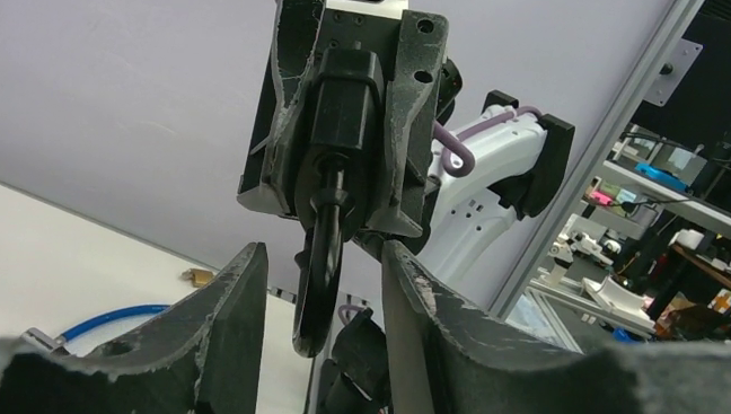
In this photo, of the point at (276, 159) and the point at (228, 120), the one closer to the camera is the point at (276, 159).
The point at (562, 324) lies at a distance from the point at (276, 159) of about 122 centimeters.
The distance from the camera to the point at (197, 256) is 86 centimeters.
Of the point at (344, 103) and the point at (500, 396), the more distant from the viewpoint is the point at (344, 103).
